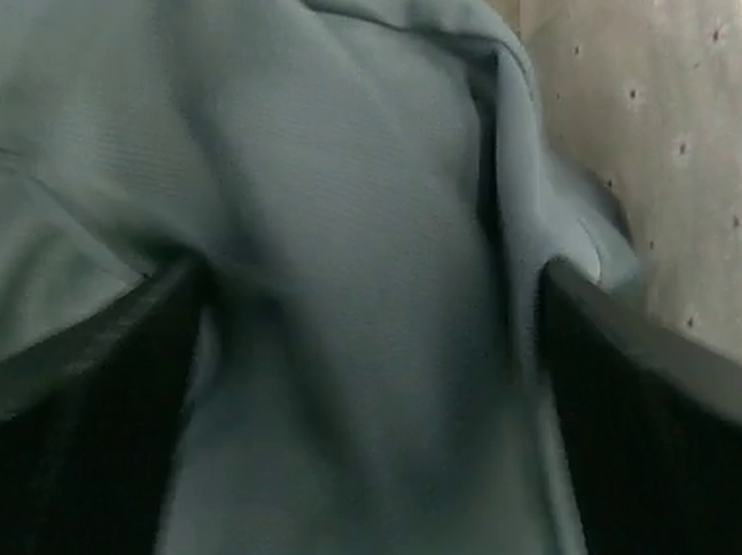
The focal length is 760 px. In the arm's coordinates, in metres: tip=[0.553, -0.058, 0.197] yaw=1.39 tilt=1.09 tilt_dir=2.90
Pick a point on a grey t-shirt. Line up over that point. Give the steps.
Grey t-shirt: pixel (341, 133)
Spot straight below the gripper: (370, 276)
Error right in the picture: about -0.007 m
Error up in the picture: about 0.026 m
Picture right, in the arm's axes = (cos(yaw), sin(yaw)) = (cos(1.39), sin(1.39)) = (0.180, 0.984)
Picture up, in the arm's axes = (-sin(yaw), cos(yaw)) = (-0.984, 0.180)
Move = error right * picture right + error up * picture up = -0.007 * (0.180, 0.984) + 0.026 * (-0.984, 0.180) = (-0.027, -0.002) m
Target = tip + move = (0.553, -0.058) + (-0.027, -0.002) = (0.526, -0.060) m
Length of the move = sqrt((-0.027)^2 + (-0.002)^2) = 0.027 m
Lined up already (within 0.02 m)? 0.027 >= 0.02, so no
